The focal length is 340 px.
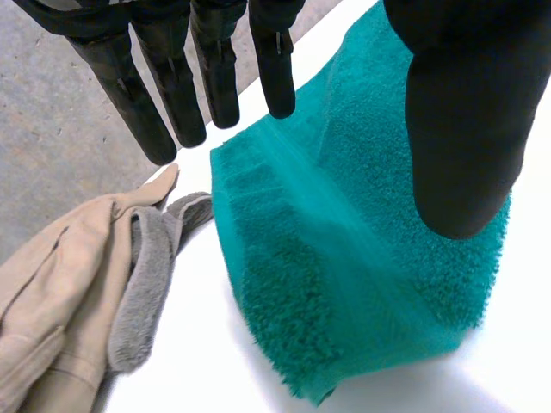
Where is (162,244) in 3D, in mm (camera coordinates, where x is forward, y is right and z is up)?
(308, -104, -32)

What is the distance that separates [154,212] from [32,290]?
4.59 inches

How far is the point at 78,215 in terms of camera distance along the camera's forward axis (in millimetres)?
340

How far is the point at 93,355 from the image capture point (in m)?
0.24

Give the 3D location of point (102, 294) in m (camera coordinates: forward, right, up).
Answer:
(0.267, -0.139, -0.068)

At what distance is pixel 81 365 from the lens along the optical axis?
235 mm

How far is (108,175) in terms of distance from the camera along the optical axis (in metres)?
0.59

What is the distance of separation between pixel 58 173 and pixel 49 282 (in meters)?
0.36

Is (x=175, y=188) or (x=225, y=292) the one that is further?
(x=175, y=188)

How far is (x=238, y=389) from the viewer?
0.19 meters

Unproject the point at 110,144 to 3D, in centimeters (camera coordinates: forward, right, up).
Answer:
(58.2, -28.7, 11.2)

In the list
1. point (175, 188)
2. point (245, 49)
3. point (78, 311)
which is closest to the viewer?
point (78, 311)

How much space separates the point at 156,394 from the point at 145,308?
69 mm

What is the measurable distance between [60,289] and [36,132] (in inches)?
15.41

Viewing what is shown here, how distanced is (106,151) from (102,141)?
0.02 metres

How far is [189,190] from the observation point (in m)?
0.44

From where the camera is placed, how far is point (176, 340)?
0.805 feet

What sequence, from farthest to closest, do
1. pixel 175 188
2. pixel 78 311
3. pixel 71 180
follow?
1. pixel 71 180
2. pixel 175 188
3. pixel 78 311

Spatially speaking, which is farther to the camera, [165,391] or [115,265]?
[115,265]

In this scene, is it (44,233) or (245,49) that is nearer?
(44,233)

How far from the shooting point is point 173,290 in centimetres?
28.7

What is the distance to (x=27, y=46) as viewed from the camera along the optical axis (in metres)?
0.50

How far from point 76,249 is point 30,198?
34.3cm
